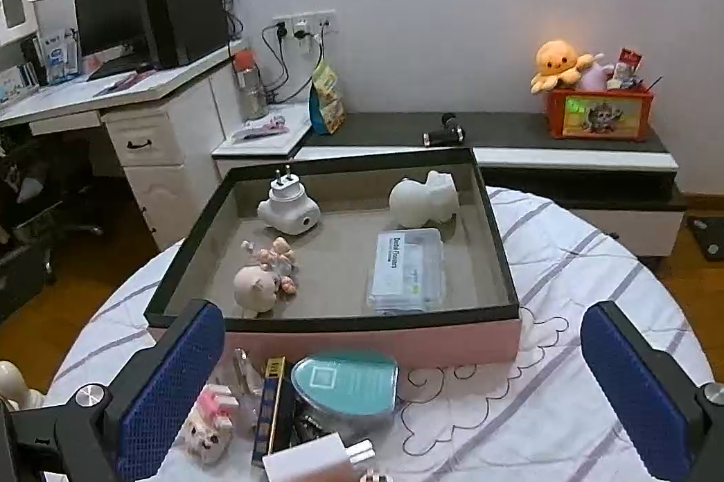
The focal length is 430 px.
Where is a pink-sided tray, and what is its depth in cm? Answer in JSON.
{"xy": [449, 340], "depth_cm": 27.5}
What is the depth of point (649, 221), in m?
1.14
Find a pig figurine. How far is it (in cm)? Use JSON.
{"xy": [263, 278], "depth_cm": 33.2}
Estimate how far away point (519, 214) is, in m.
0.43
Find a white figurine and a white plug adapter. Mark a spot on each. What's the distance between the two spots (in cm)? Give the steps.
White figurine: at (422, 199), depth: about 41.2 cm
White plug adapter: at (287, 208), depth: about 43.0 cm
Offset in the image plane: about 13.8 cm
Depth offset = 43.0 - 41.2 = 1.8 cm
Distance = sqrt(offset in the image plane^2 + depth offset^2) = sqrt(13.8^2 + 1.8^2) = 13.9 cm
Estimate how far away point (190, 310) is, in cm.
9.6
